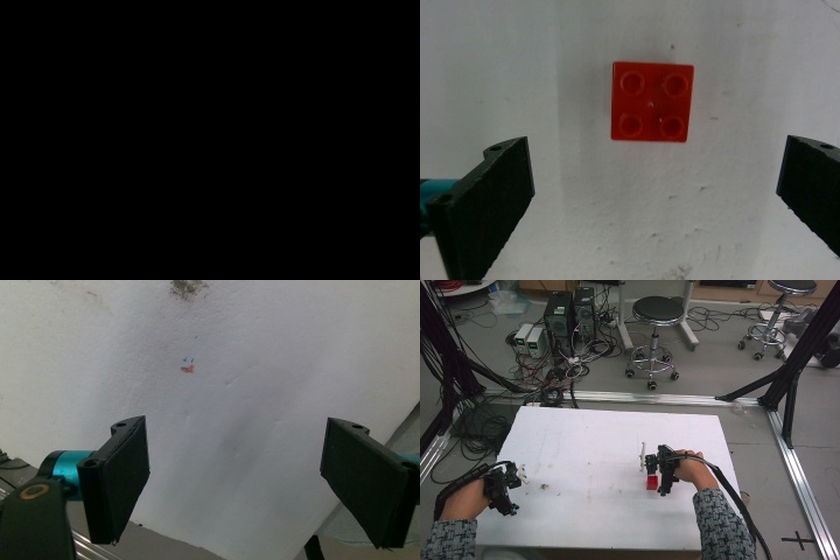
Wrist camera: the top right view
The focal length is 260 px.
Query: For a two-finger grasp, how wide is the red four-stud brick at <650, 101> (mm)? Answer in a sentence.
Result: It's about 30 mm across.
